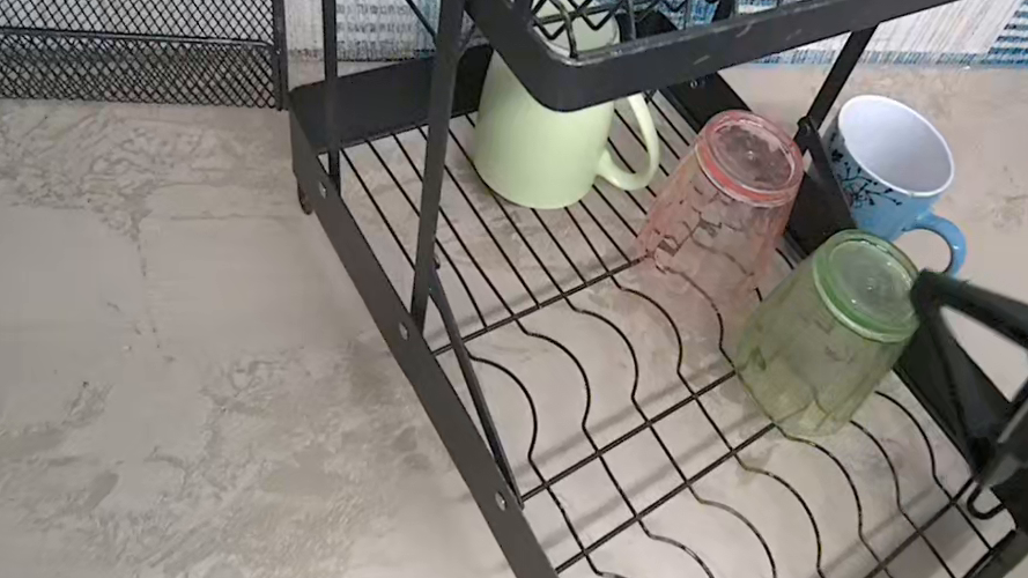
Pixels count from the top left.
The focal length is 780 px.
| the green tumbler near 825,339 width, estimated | 7.1 centimetres |
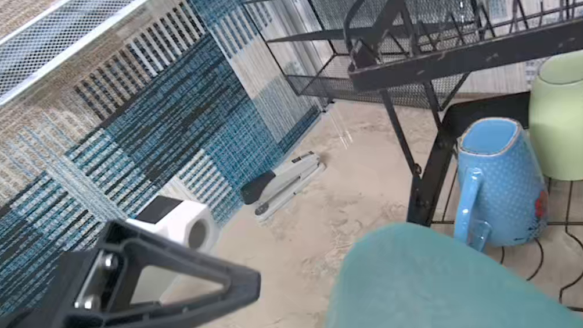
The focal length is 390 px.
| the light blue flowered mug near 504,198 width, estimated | 7.9 centimetres |
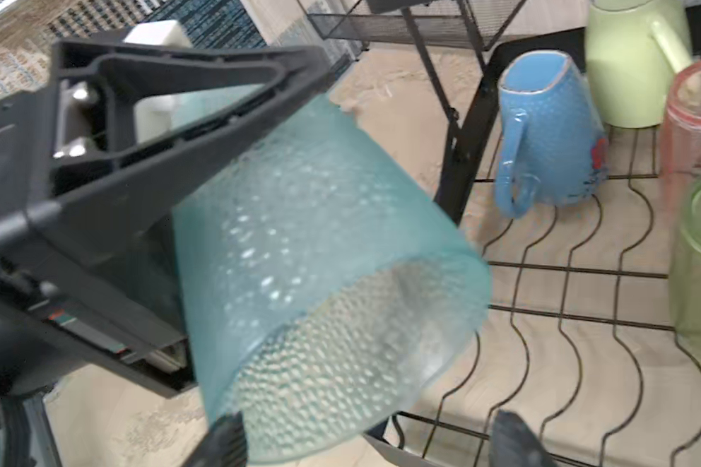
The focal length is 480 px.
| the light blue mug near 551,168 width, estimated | 8.5 centimetres |
